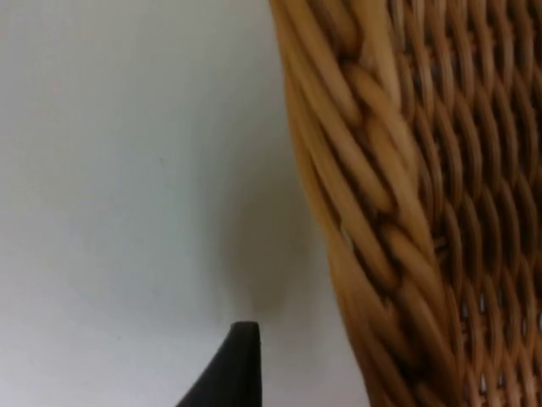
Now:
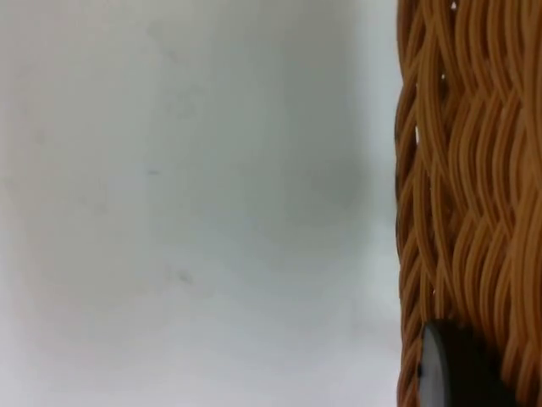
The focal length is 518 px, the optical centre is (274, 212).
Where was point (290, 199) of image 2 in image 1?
out of view
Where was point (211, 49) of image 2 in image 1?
out of view
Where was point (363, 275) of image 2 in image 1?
out of view
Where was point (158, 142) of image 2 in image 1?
out of view
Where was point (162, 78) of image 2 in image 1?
out of view
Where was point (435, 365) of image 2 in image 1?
on the gripper
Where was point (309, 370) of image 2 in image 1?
out of view
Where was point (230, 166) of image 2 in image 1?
out of view
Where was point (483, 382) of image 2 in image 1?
on the gripper
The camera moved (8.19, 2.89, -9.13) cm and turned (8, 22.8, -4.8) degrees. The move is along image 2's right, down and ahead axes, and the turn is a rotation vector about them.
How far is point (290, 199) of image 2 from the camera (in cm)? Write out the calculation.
Match in image 1: out of view, so can't triangulate
Estimated depth ≈ 31.9 cm
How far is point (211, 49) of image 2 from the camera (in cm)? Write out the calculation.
Match in image 1: out of view, so can't triangulate
Estimated depth ≈ 28.7 cm
